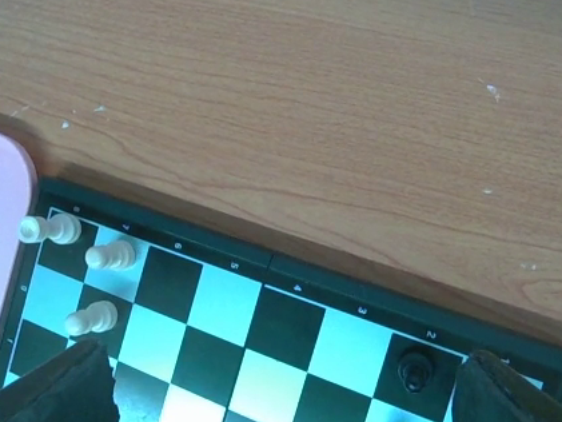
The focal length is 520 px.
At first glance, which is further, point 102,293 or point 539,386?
point 102,293

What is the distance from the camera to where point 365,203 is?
0.841 feet

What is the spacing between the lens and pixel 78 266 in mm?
282

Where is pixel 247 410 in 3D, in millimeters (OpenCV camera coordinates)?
(-16, 96, 256)

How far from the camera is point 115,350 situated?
0.28 m

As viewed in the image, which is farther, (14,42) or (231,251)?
(14,42)

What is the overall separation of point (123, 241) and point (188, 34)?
0.12 meters

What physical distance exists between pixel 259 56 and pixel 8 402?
8.88 inches

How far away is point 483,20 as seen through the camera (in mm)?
240

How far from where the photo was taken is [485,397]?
7.4 centimetres

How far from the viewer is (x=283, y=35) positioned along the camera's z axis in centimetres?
26.7

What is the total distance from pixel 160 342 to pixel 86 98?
0.476 feet

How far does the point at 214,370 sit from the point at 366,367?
0.246 feet

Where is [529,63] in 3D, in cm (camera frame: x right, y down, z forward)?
(11.4, -6.8, 23.5)

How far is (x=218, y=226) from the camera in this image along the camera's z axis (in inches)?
10.92

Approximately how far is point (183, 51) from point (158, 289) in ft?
0.42

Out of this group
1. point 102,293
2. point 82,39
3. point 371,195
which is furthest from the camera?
point 82,39

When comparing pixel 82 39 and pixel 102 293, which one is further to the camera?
pixel 82 39

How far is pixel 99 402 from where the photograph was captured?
0.298 feet

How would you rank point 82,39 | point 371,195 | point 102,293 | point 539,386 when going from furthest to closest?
point 82,39 → point 102,293 → point 371,195 → point 539,386

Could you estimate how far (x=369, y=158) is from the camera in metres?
0.26

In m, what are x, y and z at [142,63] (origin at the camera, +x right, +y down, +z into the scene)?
(-0.078, -0.083, 0.289)

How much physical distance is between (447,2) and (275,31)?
86 mm
